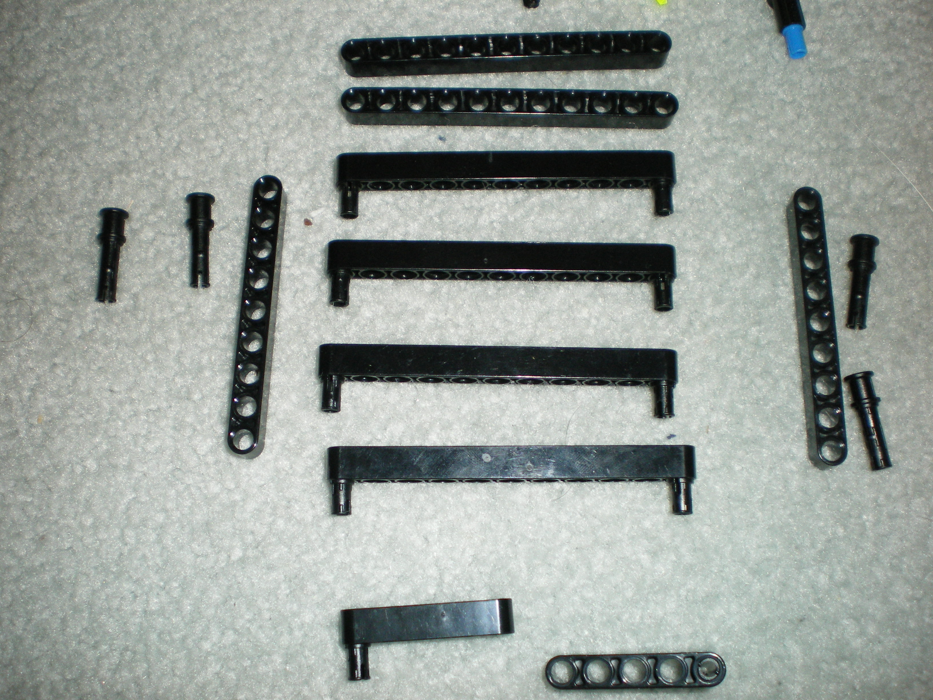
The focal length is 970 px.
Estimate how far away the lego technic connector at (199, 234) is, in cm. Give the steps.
Edges: (200, 192), (198, 287)
Real span ≈ 2.4 cm
Apparent span = sqrt((200 - 198)^2 + (287 - 192)^2) = 95 px
Distance from the camera = focal length * real span / apparent span = 970 * 2.4 / 95 = 24.5 cm
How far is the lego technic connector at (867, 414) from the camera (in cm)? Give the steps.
Edges: (858, 373), (881, 469)
Real span ≈ 2.4 cm
Apparent span = sqrt((881 - 858)^2 + (469 - 373)^2) = 99 px
Distance from the camera = focal length * real span / apparent span = 970 * 2.4 / 99 = 23.5 cm
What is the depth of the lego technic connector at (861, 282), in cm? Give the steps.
Edges: (865, 234), (858, 329)
Real span ≈ 2.4 cm
Apparent span = sqrt((865 - 858)^2 + (329 - 234)^2) = 95 px
Distance from the camera = focal length * real span / apparent span = 970 * 2.4 / 95 = 24.5 cm
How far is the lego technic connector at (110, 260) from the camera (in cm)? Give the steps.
Edges: (115, 207), (107, 301)
Real span ≈ 2.4 cm
Apparent span = sqrt((115 - 107)^2 + (301 - 207)^2) = 94 px
Distance from the camera = focal length * real span / apparent span = 970 * 2.4 / 94 = 24.8 cm
